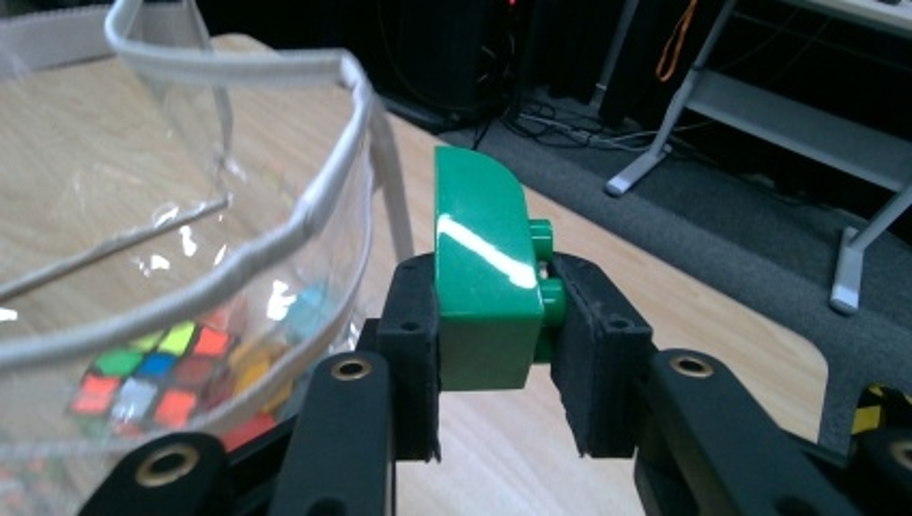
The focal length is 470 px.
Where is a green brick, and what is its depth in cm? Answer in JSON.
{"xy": [482, 280], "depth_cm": 8.8}
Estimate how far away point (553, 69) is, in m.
2.09
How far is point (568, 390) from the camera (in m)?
0.09
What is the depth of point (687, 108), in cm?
179.3
